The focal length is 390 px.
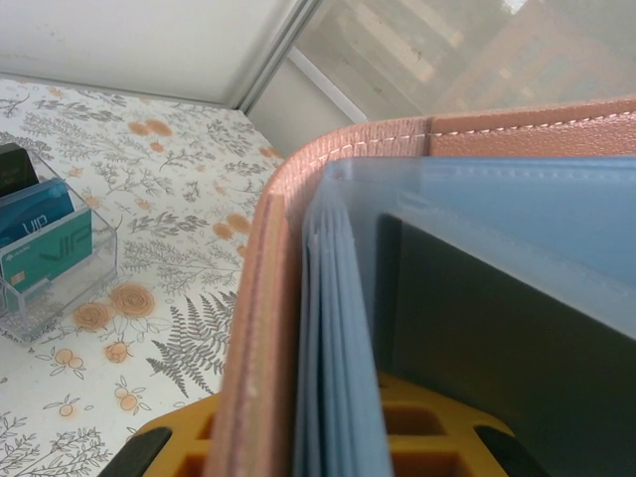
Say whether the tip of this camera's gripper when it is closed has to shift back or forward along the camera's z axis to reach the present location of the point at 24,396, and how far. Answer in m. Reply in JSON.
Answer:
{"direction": "forward", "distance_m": 0.175}

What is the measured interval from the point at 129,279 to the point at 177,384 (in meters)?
0.115

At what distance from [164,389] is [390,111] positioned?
668 mm

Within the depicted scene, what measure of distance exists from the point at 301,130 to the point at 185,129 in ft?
1.034

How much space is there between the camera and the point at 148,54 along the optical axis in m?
0.656

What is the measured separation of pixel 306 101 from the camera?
2.871ft

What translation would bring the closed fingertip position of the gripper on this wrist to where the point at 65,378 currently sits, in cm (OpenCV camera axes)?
(-18.9, 7.0, 19.7)

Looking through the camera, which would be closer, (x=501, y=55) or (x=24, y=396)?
(x=24, y=396)

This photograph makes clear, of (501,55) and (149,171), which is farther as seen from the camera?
(501,55)

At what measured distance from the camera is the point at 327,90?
843mm

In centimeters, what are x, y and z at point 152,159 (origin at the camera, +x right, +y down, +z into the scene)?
(-22.2, -10.9, 53.5)

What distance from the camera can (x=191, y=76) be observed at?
76.2 cm

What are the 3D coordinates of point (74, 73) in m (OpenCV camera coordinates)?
(-0.366, -0.253, 0.591)

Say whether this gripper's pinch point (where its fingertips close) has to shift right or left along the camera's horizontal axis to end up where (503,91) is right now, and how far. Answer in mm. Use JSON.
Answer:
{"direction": "right", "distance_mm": 335}

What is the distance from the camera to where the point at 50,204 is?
323 millimetres

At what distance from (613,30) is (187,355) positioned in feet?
2.494

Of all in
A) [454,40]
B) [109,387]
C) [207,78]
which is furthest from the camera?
[207,78]

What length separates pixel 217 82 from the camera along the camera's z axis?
32.62 inches

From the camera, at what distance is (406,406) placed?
0.070m

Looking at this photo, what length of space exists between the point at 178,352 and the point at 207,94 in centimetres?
63.5

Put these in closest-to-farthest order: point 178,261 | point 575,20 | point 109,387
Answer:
1. point 109,387
2. point 178,261
3. point 575,20

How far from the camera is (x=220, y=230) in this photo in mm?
524

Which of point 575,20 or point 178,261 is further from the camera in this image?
point 575,20

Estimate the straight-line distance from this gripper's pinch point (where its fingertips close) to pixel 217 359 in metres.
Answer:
0.318

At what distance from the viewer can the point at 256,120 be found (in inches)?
36.67

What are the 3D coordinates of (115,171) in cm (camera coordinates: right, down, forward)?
(-24.2, -8.2, 47.5)

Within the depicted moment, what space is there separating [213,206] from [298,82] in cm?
45.8
